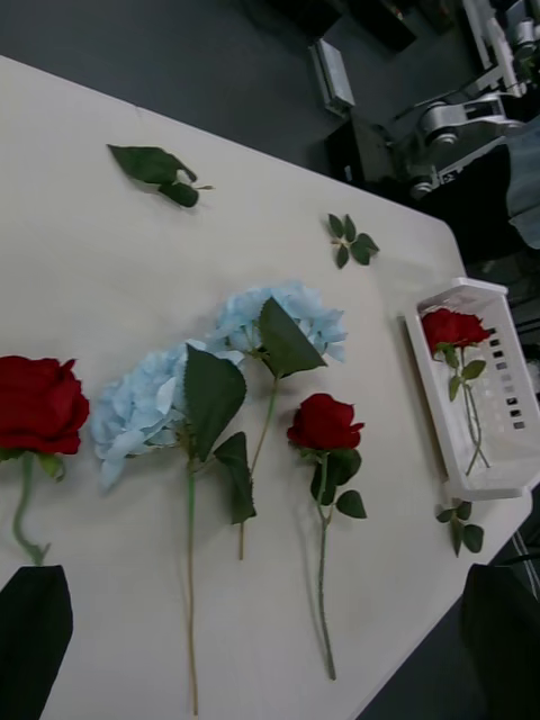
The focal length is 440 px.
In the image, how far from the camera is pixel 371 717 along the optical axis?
1576mm

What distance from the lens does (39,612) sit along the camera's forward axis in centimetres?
8.7

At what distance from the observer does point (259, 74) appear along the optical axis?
2.057 metres

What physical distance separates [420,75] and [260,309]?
429.0cm

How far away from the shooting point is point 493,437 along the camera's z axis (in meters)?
0.913

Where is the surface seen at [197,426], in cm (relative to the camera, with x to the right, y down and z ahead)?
(-5.4, 5.2, 34.3)

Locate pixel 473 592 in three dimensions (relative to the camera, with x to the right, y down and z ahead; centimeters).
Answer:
(4.6, 5.3, 9.9)

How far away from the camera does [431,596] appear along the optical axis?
649 mm

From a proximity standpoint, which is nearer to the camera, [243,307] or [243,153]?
[243,307]

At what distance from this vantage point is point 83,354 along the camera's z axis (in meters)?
0.385

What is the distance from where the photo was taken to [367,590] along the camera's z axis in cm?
55.6

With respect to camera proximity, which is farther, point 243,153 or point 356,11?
point 356,11

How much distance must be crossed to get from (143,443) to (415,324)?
1.836 ft

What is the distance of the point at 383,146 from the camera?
2390mm

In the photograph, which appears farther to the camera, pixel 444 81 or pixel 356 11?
pixel 444 81

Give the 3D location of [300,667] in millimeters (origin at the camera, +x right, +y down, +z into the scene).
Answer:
(35, 320, 454)

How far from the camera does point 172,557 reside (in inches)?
15.40

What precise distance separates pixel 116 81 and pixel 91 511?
157.5 centimetres

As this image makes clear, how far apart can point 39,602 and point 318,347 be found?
426 mm

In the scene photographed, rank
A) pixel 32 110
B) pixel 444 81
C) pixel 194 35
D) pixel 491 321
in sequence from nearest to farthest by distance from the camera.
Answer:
pixel 32 110 < pixel 491 321 < pixel 194 35 < pixel 444 81

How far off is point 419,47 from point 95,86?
146.87 inches

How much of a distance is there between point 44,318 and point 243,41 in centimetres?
222.5

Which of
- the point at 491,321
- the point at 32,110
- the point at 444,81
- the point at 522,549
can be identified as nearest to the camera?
the point at 32,110
